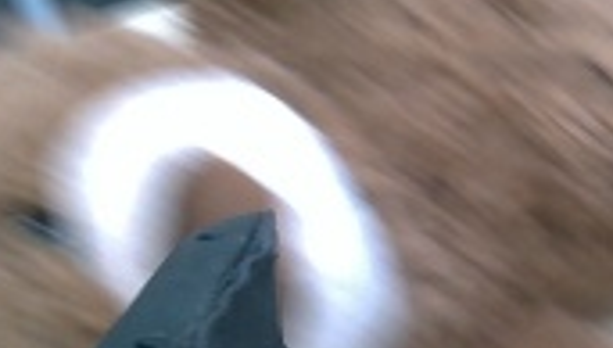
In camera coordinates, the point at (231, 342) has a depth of 0.084 metres.
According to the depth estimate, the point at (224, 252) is 0.095 metres from the camera.
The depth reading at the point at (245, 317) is 0.089 metres.
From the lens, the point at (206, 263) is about 0.093 metres away.
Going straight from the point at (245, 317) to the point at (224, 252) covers 0.009 metres.
